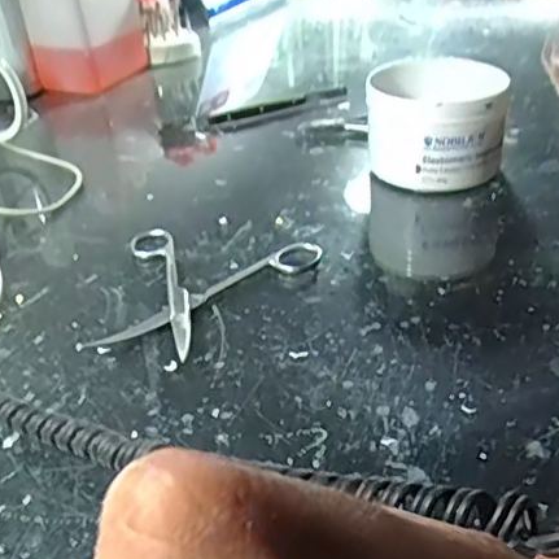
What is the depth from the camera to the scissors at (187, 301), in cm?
39.3
